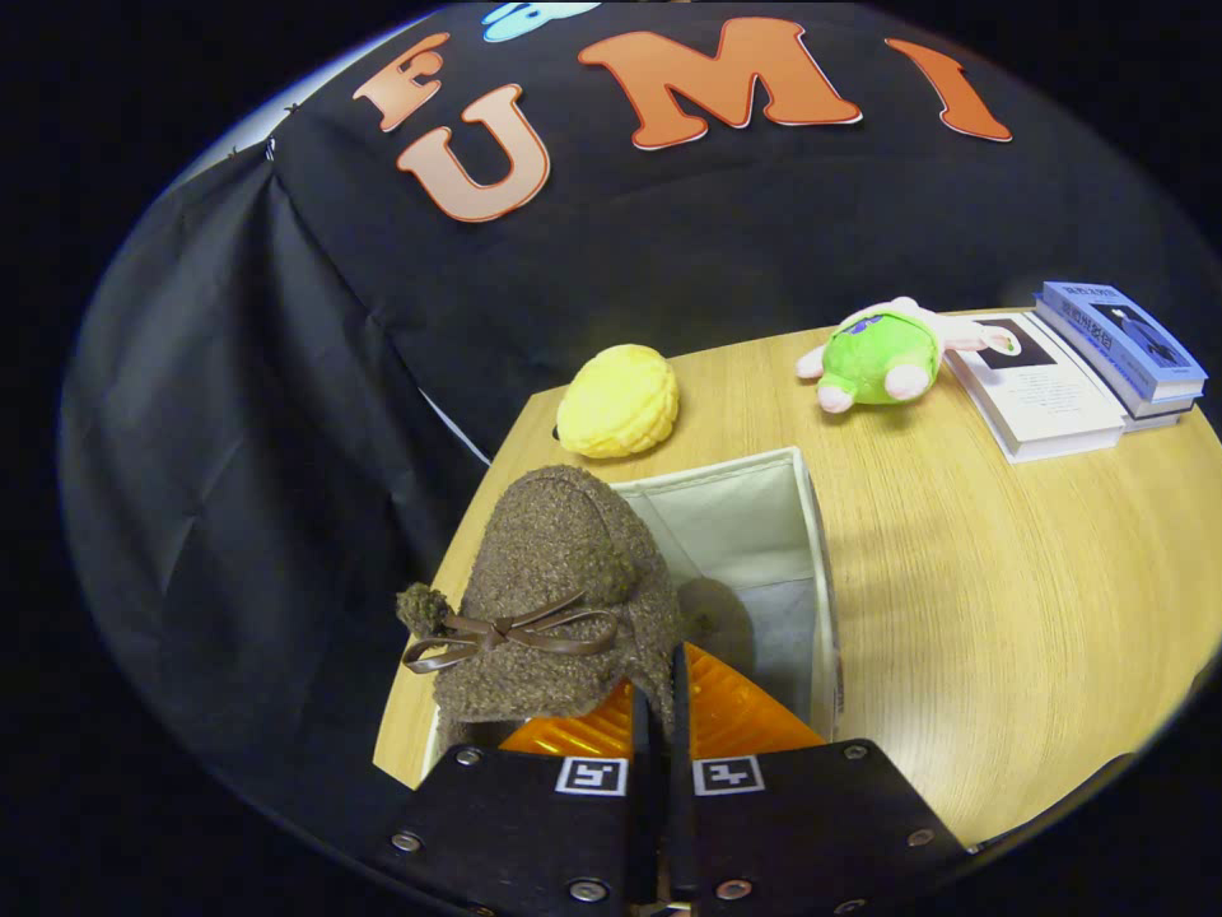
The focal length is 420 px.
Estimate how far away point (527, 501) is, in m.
0.161
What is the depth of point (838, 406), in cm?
40.1
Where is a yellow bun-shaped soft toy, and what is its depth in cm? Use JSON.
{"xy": [619, 405], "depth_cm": 47.0}
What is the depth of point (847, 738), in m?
0.220
